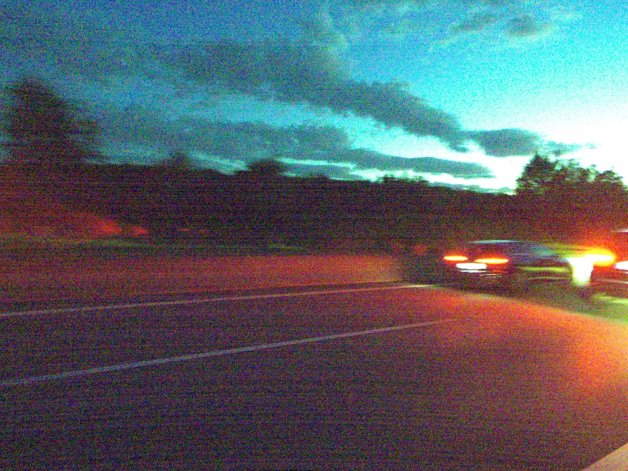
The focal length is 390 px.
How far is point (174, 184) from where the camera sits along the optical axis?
42786 millimetres

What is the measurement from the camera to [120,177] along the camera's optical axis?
4812 centimetres

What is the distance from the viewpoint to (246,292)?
31.0ft

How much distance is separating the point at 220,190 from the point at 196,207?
3976 mm

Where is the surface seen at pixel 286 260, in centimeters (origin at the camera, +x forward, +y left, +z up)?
(1096, 80, -67)

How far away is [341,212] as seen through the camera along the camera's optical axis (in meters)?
50.8

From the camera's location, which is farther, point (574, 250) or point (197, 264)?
point (197, 264)

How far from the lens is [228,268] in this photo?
32.7 feet

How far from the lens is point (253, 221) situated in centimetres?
4410

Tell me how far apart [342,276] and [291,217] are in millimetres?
34771

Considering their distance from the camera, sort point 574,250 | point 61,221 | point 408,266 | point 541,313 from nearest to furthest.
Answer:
point 574,250
point 541,313
point 408,266
point 61,221

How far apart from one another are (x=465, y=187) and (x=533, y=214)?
14.1 metres

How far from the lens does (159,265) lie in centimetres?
902

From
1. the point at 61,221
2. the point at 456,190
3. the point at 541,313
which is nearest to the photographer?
the point at 541,313

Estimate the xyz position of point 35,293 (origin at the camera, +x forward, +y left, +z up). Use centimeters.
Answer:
(750, 563, -113)

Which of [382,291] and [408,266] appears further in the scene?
[382,291]

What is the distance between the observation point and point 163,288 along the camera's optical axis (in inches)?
350

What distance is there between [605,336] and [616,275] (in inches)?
39.3

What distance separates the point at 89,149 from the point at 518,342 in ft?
157

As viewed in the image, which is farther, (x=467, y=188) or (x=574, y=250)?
(x=467, y=188)

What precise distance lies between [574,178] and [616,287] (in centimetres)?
8357

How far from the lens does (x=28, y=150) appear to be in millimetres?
42132

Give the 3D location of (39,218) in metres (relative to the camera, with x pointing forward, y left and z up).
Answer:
(42.38, 31.28, 1.88)
